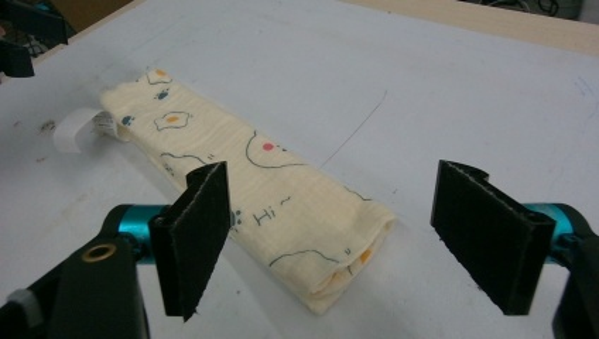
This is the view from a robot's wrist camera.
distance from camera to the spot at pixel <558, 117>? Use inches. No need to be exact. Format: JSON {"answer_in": 8}
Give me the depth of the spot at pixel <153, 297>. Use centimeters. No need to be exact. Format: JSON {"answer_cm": 20}
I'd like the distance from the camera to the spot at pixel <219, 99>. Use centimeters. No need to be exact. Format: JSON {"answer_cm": 30}
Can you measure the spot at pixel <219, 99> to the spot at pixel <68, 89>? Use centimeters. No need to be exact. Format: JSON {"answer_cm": 23}
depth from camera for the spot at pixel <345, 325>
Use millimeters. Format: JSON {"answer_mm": 164}
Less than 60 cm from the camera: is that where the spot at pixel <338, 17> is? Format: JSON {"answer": true}
